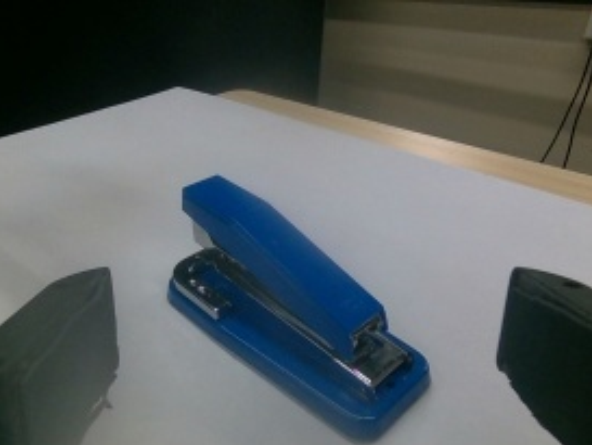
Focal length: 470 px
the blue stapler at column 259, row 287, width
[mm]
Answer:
That'd be about 59 mm.
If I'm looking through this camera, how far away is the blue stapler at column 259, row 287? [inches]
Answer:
About 8.5 in from the camera.
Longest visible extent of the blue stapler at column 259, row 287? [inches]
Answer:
It measures roughly 5.0 in.
